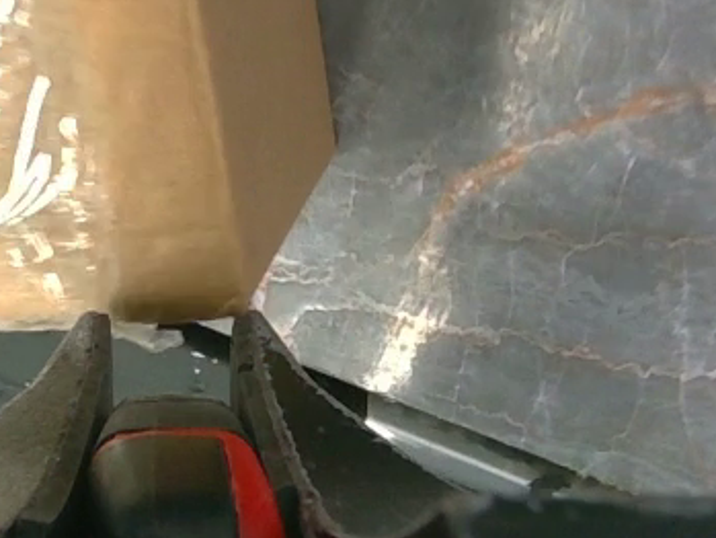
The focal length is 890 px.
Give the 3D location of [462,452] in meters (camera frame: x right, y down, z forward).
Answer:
(0.031, 0.057, 0.291)

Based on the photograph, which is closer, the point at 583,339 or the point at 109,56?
the point at 109,56

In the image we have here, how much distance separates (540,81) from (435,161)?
0.114 ft

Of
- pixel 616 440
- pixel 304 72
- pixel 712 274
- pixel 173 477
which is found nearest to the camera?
pixel 173 477

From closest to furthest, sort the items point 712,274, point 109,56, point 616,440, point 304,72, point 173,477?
point 173,477 → point 109,56 → point 304,72 → point 712,274 → point 616,440

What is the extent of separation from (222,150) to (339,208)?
0.129 m

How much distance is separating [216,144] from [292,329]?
149mm

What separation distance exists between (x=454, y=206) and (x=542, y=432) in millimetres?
76

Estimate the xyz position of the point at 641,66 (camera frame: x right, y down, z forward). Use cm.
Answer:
(7.2, -5.3, 24.4)

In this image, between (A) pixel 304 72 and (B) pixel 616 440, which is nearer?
(A) pixel 304 72

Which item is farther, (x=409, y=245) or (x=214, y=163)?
(x=409, y=245)

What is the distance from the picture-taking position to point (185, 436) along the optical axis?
8.7 centimetres

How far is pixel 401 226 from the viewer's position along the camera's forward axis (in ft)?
0.872

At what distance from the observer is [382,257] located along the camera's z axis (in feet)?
0.886

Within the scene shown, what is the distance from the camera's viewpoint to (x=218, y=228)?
0.141 m

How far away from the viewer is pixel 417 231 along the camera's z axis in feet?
0.872

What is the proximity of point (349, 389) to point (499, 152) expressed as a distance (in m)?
0.088

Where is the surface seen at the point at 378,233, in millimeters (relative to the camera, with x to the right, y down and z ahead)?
(5, -11, 267)

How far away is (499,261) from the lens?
267 mm

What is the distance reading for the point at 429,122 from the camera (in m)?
0.254

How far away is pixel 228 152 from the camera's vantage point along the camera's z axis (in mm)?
140

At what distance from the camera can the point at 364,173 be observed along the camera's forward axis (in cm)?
26.1

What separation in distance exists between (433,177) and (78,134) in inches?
5.56
